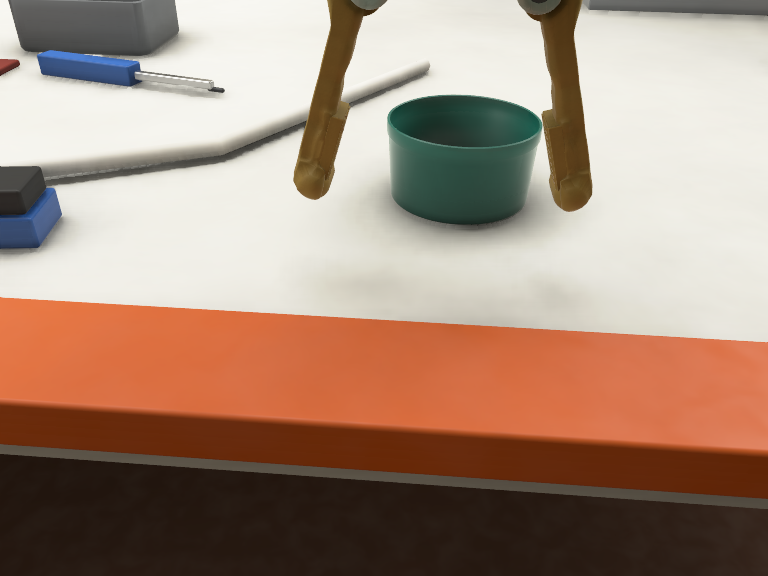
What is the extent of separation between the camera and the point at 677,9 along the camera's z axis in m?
0.861

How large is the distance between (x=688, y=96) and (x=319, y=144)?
0.418 metres

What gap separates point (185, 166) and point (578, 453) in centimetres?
32.3

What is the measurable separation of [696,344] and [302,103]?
1.264 feet

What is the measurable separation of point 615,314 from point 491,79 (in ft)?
1.186

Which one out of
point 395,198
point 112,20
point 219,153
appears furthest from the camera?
point 112,20

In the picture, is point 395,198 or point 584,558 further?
point 584,558

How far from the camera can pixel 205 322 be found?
266 mm

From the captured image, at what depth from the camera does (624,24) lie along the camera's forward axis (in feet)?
2.640

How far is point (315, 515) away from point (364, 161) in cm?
87.4

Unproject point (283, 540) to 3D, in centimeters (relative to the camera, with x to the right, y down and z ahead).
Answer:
(-16.8, 42.1, 113.6)

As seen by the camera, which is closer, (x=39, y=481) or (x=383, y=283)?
(x=383, y=283)

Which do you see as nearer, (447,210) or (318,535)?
(447,210)

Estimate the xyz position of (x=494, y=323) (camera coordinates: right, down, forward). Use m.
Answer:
(0.049, 0.016, 0.305)

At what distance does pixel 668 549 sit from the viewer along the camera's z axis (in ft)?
3.717

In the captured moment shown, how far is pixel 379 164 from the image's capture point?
0.451 metres

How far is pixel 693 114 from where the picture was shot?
0.543 metres

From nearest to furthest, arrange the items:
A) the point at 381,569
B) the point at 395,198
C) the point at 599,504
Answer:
the point at 395,198, the point at 381,569, the point at 599,504

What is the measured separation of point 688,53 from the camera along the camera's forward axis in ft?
2.293

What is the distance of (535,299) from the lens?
0.321m

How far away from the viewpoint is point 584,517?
1184 millimetres

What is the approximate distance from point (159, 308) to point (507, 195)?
0.198 metres

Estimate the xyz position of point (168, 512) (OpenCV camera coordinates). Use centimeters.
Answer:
(-37.3, 38.8, 117.9)
